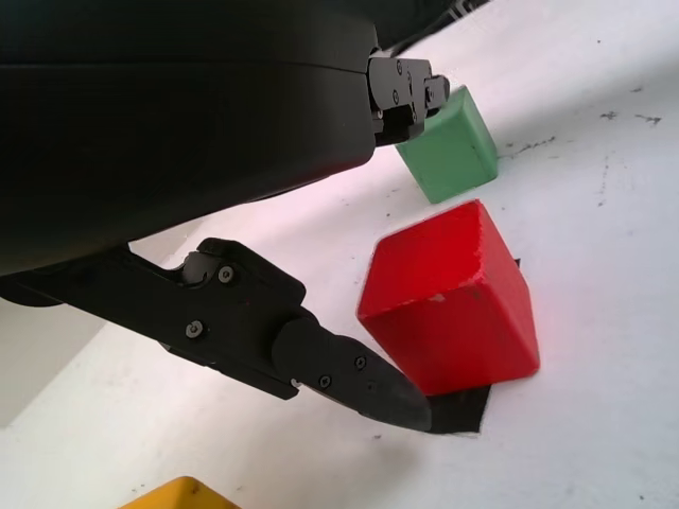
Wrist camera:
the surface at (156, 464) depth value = 237 millimeters.
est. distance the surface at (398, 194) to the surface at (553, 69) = 155 millimeters.
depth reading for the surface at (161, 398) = 294 millimeters.
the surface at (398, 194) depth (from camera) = 312 millimeters.
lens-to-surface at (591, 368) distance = 135 millimeters.
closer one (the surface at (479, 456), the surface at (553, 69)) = The surface at (479, 456).
